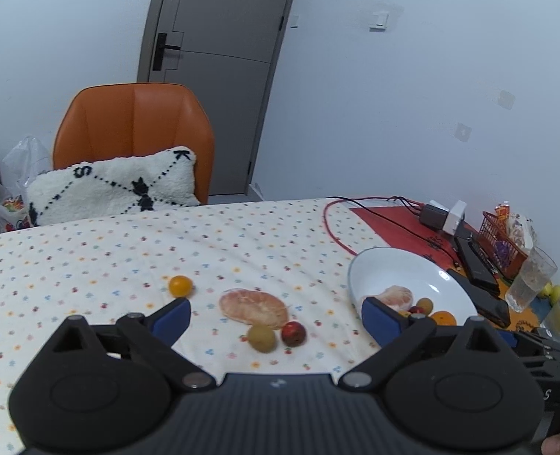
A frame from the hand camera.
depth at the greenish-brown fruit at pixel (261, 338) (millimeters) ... 239
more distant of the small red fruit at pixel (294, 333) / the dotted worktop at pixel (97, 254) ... dotted worktop
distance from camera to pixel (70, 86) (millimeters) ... 1069
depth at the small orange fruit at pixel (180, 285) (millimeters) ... 272
